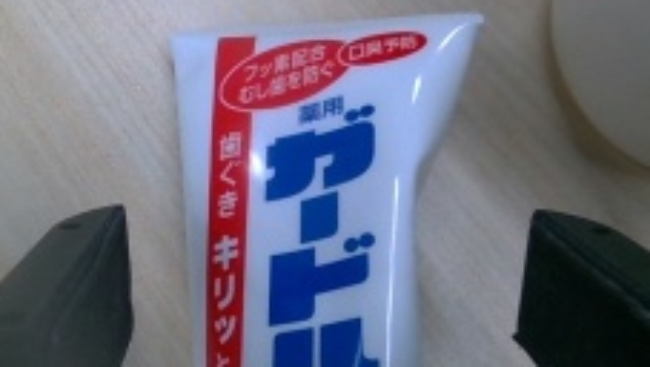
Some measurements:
Q: Quick one: depth of the surface at (113, 44)? Tell me briefly.
A: Close to 5.4 inches.
Q: Compute the norm of the vector from the surface at (113, 44) to the surface at (436, 242). Tell me briefly.
A: Just about 3.3 inches.
Q: Is it the surface at (313, 351) or the surface at (436, 242) that's farther from the camera? Answer in a sentence.
A: It would be the surface at (436, 242).
